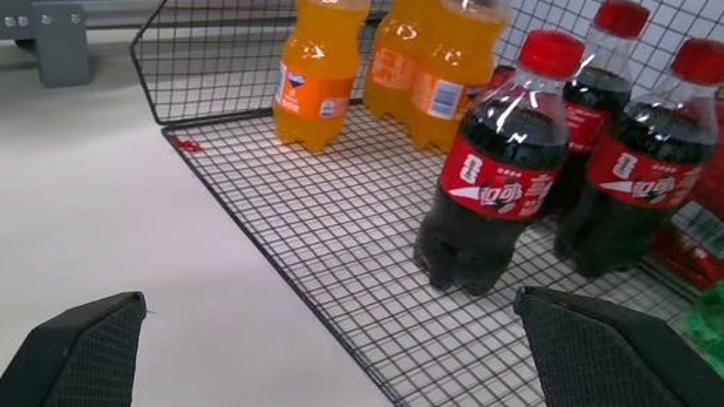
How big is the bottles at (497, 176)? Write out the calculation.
Actual span: about 15.5 cm
Edges: (453, 286), (557, 31)
Span in pixels = sqrt((557 - 453)^2 + (286 - 31)^2) = 275 px
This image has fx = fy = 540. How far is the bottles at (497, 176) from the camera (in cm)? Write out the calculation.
Distance = focal length * actual span / span in pixels = 540 * 15.5 / 275 = 30.4 cm
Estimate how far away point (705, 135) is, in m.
0.32
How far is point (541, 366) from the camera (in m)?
0.09
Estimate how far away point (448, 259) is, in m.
0.34
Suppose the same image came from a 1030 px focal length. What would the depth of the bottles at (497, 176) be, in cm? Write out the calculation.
Distance = focal length * actual span / span in pixels = 1030 * 15.5 / 275 = 58.1 cm
